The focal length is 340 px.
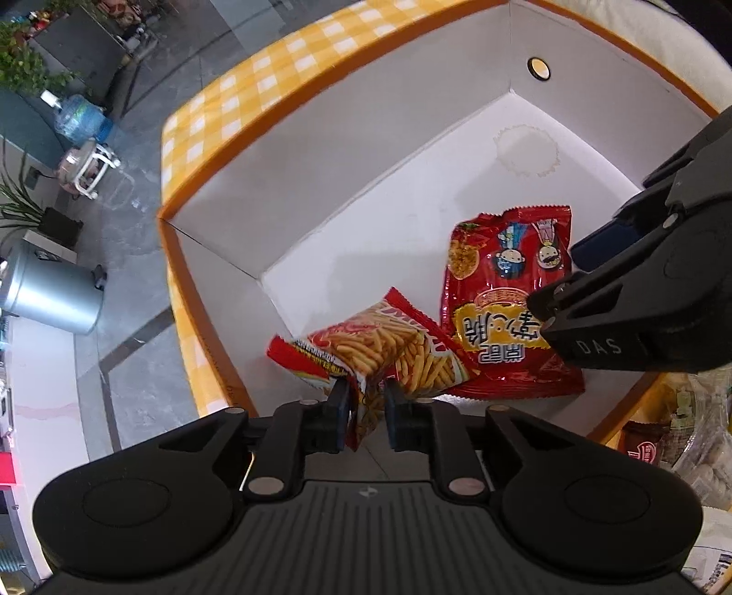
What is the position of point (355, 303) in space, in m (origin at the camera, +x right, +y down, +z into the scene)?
(-0.009, -0.002, 0.242)

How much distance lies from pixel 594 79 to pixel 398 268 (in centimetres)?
21.2

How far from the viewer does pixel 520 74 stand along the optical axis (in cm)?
22.3

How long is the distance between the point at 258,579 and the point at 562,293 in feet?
0.40

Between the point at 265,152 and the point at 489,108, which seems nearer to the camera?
the point at 265,152

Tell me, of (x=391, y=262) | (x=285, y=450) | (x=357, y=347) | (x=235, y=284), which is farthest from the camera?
(x=391, y=262)

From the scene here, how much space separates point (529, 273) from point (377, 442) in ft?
0.46

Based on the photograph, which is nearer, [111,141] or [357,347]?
[357,347]

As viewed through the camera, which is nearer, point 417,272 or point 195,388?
point 417,272

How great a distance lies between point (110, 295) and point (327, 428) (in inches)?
49.19

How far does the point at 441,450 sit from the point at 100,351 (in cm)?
126.3

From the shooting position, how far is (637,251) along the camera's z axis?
7.9 cm

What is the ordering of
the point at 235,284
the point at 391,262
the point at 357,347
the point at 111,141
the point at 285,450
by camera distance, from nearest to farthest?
1. the point at 285,450
2. the point at 357,347
3. the point at 235,284
4. the point at 391,262
5. the point at 111,141

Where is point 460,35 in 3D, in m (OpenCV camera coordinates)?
(0.064, -0.189, 0.177)

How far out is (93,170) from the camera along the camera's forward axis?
1175 mm

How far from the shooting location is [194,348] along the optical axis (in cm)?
27.0

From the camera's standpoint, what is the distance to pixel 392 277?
0.24 m

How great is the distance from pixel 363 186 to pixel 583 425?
235 mm

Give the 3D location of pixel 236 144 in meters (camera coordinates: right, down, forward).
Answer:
(-0.073, -0.090, 0.166)

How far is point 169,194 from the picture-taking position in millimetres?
349

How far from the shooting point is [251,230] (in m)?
0.23

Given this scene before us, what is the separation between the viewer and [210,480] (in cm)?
5.7

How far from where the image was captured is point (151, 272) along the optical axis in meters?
0.91
